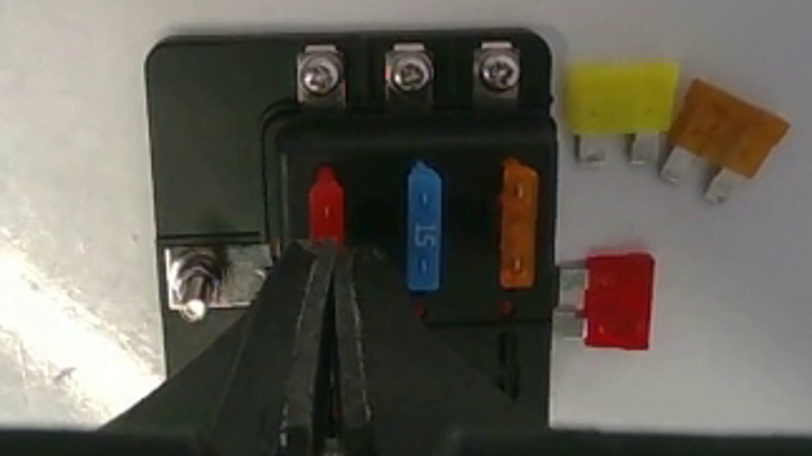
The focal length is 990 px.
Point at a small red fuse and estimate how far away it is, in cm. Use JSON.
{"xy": [324, 207], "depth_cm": 15.6}
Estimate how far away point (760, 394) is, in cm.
19.5
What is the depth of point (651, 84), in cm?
17.5
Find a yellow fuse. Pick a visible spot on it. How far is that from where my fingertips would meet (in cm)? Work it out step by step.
Where the fingertips would meet: pixel (312, 265), depth ≈ 14.9 cm
Yellow fuse: pixel (614, 99), depth ≈ 17.5 cm
Ahead = object depth - fingertip depth = 17.5 - 14.9 = 2.6 cm
Right of the fingertips ≈ 5.2 cm
Down from the fingertips ≈ -2.6 cm
Total distance = sqrt(ahead^2 + right^2 + down^2) = sqrt(2.6^2 + 5.2^2 + (-2.6)^2) = 6.4 cm
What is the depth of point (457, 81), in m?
0.17
